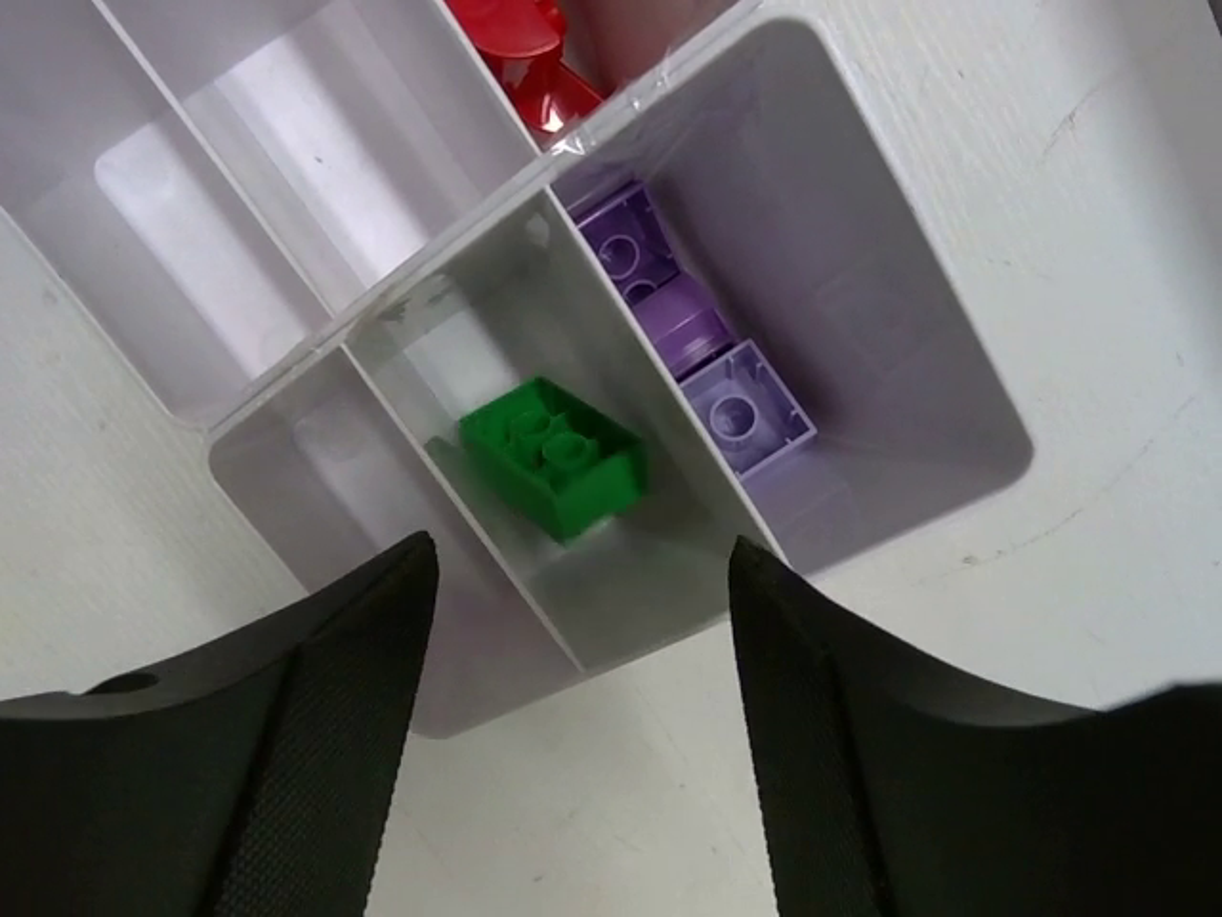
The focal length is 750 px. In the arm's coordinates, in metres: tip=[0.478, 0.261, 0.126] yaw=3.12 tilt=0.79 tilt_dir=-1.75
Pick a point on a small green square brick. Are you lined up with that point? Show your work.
Small green square brick: at (545, 428)
Spot straight below the gripper: (562, 522)
Error right in the picture ≈ -0.002 m
Error up in the picture ≈ 0.022 m
Picture right, in the arm's axes = (cos(yaw), sin(yaw)) = (cos(3.12), sin(3.12)) = (-1.000, 0.022)
Picture up, in the arm's axes = (-sin(yaw), cos(yaw)) = (-0.022, -1.000)
Move = error right × picture right + error up × picture up = -0.002 × (-1.000, 0.022) + 0.022 × (-0.022, -1.000) = (0.002, -0.022) m
Goal = tip + move = (0.478, 0.261) + (0.002, -0.022) = (0.480, 0.239) m
Distance to move = √(0.002² + (-0.022)²) = 0.022 m
Lined up (within 0.02 m)? 0.022 ≥ 0.02, so no
